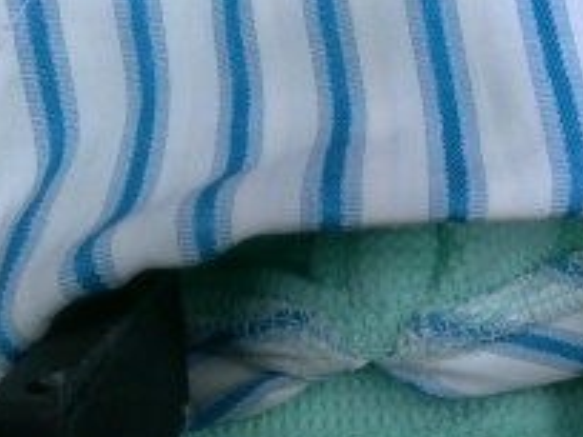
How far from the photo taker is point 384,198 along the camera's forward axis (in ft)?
0.21

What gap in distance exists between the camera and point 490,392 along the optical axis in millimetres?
84

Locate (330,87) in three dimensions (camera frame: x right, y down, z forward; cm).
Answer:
(0.4, -1.4, 6.8)

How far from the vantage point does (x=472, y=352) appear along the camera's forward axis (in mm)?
83

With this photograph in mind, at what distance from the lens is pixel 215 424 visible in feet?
0.30

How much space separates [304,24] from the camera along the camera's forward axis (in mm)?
69

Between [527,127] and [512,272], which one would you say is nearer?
[527,127]

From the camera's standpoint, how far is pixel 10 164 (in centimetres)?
7.6

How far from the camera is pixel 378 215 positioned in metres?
0.06

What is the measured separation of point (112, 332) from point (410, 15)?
4.7cm

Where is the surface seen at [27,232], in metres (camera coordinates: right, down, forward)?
(-0.030, 0.002, 0.074)

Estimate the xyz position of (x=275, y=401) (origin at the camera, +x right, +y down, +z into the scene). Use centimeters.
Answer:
(-0.2, 2.7, 9.0)

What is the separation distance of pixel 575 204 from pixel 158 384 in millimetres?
54

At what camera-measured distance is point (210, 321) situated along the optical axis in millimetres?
90

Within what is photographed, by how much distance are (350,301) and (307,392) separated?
16 mm

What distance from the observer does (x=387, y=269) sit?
0.09 metres

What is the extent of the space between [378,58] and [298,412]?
2.04 inches

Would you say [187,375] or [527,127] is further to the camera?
[187,375]

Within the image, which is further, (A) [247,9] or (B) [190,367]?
(B) [190,367]

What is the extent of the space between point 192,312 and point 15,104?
0.116 feet
